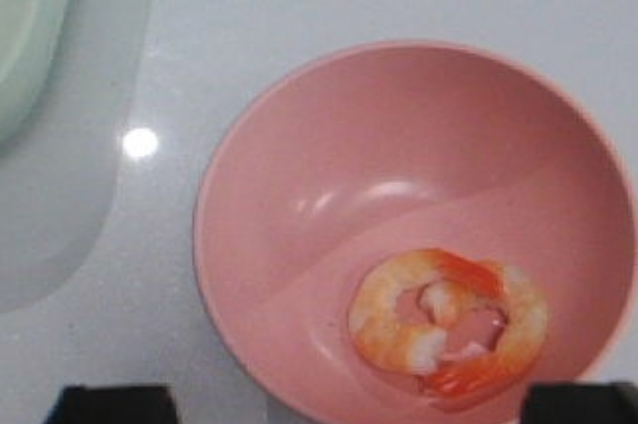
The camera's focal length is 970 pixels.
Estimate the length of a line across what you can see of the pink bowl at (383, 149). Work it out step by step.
Physical size ≈ 13.3 cm
Opposite edges: (240, 360), (590, 121)
Apparent size = √((590 - 240)² + (360 - 121)²) = 424 px
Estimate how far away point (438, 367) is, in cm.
31.7
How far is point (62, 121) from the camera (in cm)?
38.6
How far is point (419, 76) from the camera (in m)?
0.327
